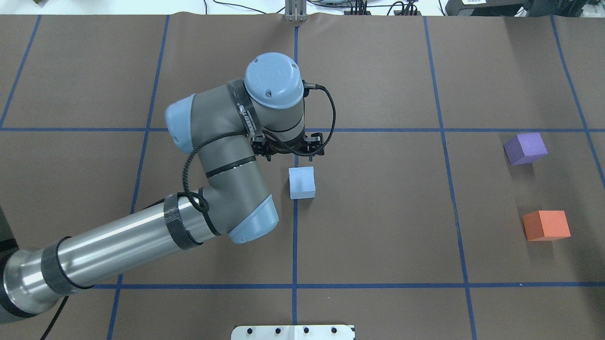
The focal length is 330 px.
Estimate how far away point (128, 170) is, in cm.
85.2
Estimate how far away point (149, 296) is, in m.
0.741
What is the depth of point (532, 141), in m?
0.826
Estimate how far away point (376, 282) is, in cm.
76.2
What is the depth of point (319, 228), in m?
0.804
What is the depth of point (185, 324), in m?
0.727
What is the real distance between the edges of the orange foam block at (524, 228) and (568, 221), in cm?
8.5
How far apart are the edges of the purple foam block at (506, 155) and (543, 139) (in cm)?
8.7
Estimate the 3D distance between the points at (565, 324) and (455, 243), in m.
0.283
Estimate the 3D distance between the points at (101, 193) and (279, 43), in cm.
64.5
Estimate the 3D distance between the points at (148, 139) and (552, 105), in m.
1.128
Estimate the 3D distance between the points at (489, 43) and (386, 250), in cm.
72.4
